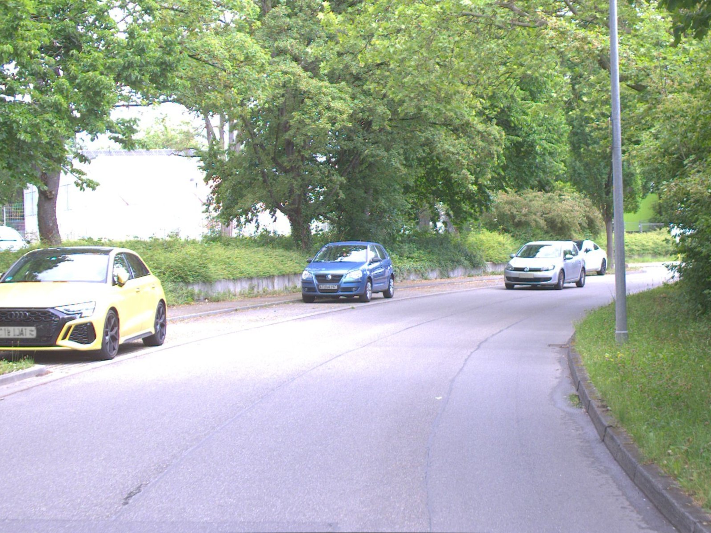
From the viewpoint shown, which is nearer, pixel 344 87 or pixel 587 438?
pixel 587 438

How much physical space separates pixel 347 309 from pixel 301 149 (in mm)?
13959

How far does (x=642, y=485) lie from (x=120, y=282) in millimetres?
10912

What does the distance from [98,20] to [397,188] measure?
66.3ft

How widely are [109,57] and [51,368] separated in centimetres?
1160

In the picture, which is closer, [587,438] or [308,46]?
[587,438]

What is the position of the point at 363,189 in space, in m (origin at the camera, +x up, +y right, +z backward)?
(2.38, 0.24, -47.31)

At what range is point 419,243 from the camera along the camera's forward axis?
173 ft

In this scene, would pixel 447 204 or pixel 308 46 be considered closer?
pixel 308 46

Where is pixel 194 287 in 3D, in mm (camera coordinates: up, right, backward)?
(-469, -3714, -35071)

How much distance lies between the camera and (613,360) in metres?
17.3

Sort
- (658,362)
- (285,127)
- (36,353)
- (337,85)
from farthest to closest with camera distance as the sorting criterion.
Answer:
(285,127) > (337,85) > (36,353) > (658,362)

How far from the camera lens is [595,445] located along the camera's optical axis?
11845mm

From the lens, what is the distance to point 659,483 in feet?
30.2

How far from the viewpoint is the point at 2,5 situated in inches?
577

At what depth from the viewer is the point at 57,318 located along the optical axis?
18.5 m

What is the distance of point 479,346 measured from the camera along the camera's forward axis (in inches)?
907

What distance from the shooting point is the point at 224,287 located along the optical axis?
117 feet

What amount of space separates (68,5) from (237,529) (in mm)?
21828

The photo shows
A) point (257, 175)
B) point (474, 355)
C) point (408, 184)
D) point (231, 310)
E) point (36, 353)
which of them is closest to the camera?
point (36, 353)

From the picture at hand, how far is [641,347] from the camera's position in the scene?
725 inches

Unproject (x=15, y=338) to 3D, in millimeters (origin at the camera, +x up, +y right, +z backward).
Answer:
(-866, -4108, -18371)

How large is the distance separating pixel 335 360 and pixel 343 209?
29.3m
